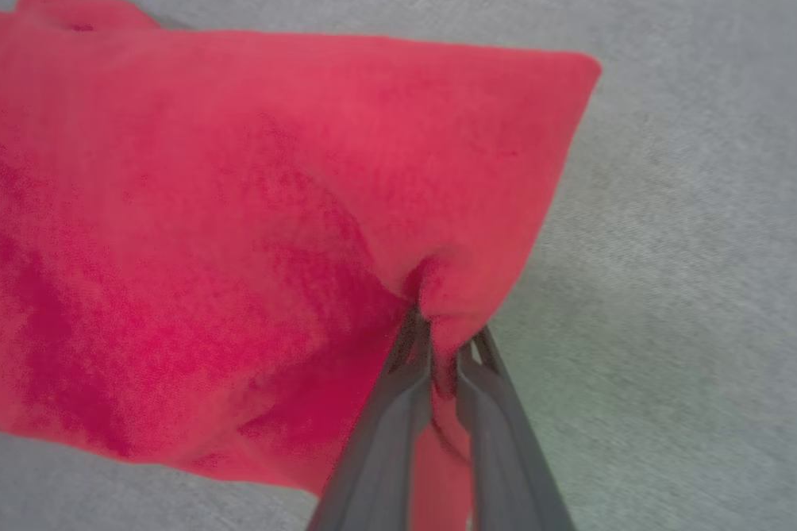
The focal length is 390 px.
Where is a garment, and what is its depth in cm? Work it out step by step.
Pixel: (219, 190)
Edges: (187, 470), (266, 34)
Span in pixels = √((266 − 187)² + (470 − 34)²) = 443 px
Actual span ≈ 15.1 cm
Depth = focal length × actual span / span in pixels = 390 × 15.1 / 443 = 13.3 cm
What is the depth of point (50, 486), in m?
0.14
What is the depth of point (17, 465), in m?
0.14
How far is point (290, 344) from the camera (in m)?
0.13
